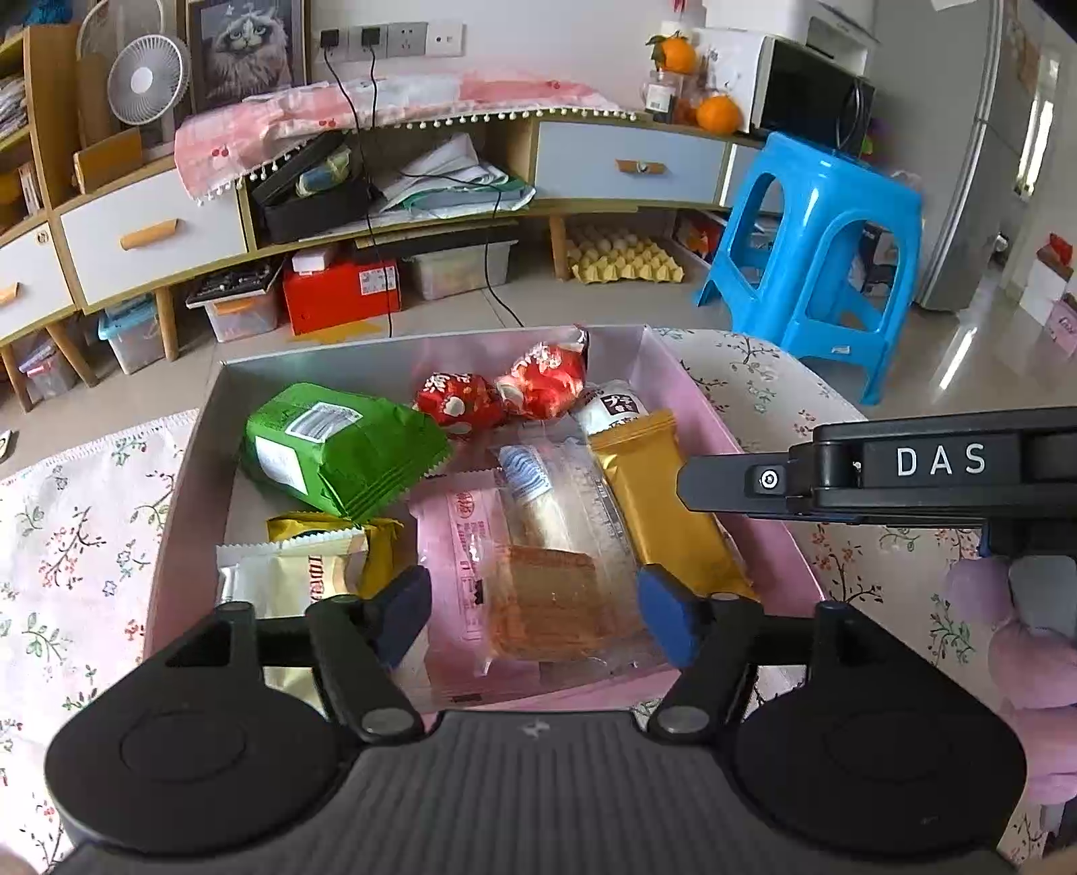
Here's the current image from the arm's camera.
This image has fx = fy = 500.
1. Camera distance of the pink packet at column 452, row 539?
approx. 18.7 cm
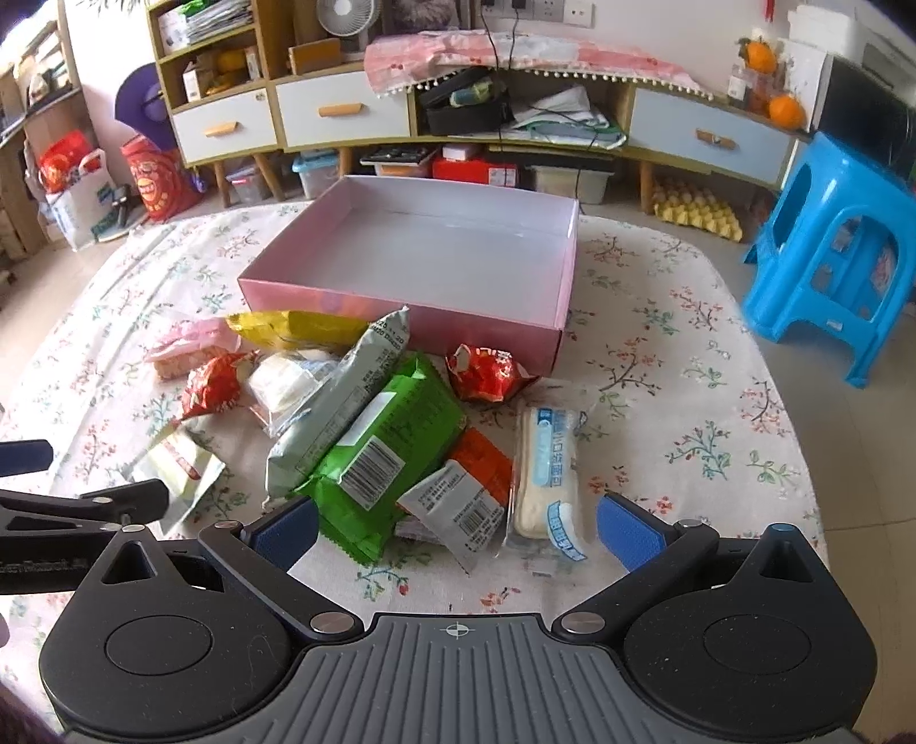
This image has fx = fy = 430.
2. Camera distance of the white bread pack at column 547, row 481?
approx. 25.1 cm
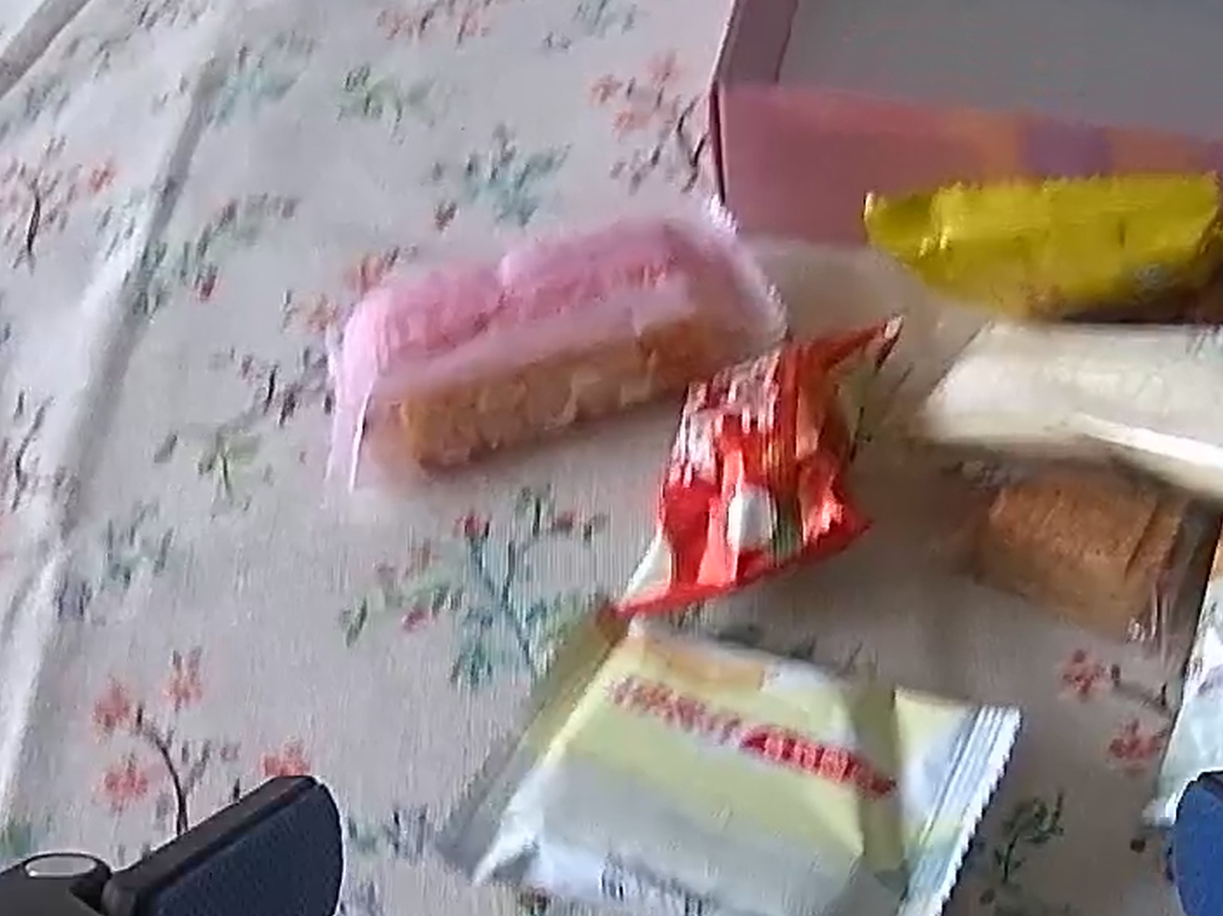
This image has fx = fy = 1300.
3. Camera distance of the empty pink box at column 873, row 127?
approx. 28.2 cm
